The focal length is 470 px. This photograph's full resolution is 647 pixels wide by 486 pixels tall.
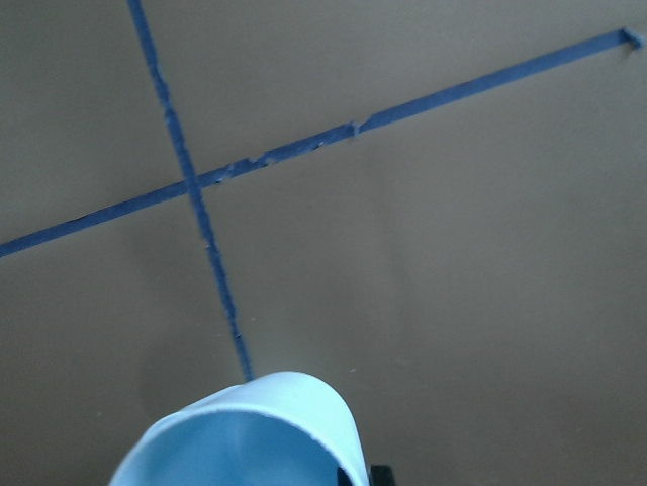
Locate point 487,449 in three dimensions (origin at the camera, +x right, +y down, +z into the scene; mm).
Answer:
(109, 139, 313)

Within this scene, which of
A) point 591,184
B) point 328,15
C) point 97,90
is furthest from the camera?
point 97,90

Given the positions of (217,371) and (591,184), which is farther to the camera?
(217,371)

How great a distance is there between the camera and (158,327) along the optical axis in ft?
1.15

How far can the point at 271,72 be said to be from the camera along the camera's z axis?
33.3 cm

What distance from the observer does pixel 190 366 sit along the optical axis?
0.34 meters

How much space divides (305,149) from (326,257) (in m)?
0.08

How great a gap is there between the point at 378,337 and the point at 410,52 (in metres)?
0.20

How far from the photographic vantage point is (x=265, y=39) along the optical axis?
333 mm

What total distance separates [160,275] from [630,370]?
32.7cm

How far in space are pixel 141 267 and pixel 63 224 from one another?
7.3cm

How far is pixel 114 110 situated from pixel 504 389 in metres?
0.34

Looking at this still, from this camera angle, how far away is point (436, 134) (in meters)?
0.32

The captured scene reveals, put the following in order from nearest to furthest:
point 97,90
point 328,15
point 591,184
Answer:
point 591,184
point 328,15
point 97,90

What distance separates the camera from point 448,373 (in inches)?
12.46

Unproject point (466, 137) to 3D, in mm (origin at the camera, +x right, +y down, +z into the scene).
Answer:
(95, -70, 313)

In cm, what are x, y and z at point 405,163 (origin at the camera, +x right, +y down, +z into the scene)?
(5.5, -5.3, 31.9)

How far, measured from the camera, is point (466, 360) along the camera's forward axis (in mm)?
315

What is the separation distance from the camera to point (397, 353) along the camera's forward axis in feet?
1.05

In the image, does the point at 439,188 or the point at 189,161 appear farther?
the point at 189,161

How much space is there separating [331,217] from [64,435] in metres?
0.27

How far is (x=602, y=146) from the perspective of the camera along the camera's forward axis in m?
0.30
